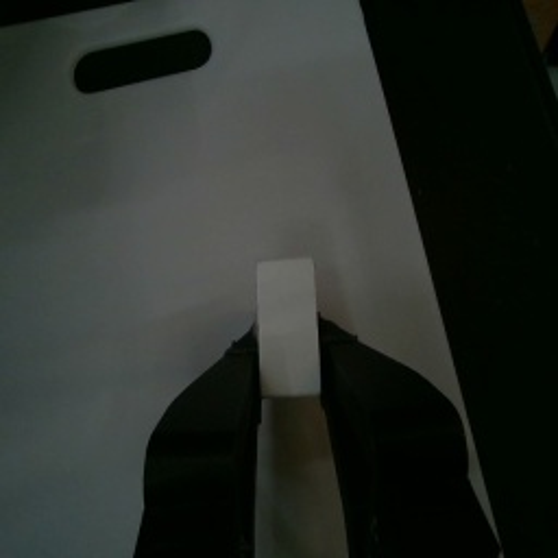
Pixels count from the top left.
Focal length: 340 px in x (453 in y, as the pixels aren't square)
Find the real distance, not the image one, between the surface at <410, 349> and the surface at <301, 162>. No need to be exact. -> 9 cm
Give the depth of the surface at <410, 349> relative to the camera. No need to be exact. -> 16 cm
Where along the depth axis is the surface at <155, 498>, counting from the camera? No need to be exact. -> 7 cm
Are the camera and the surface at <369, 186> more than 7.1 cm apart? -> Yes
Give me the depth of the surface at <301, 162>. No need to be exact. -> 17 cm
